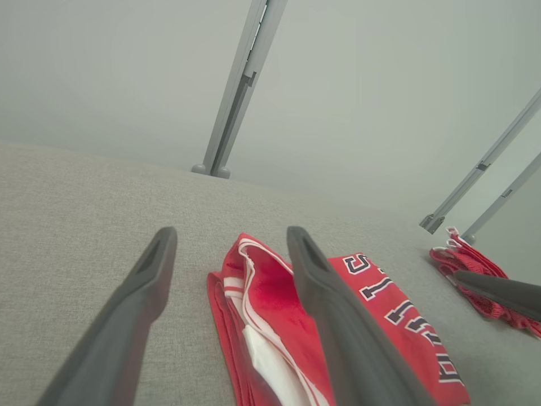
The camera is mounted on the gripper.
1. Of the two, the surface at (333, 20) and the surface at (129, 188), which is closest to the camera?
The surface at (129, 188)
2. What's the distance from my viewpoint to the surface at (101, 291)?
Around 7.6 inches
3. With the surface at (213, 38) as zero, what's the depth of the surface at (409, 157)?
Around 16.4 inches
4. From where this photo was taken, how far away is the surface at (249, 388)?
Around 7.0 inches
